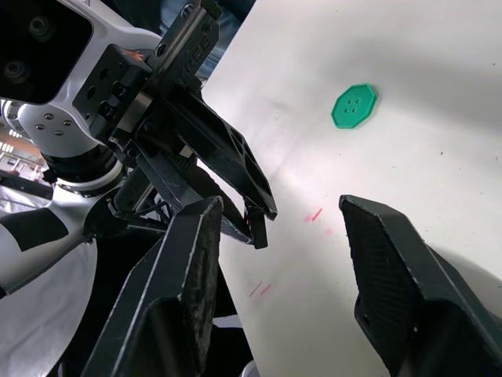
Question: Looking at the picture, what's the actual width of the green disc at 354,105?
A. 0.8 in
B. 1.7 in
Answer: B

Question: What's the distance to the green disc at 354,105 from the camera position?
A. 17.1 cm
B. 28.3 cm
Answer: B

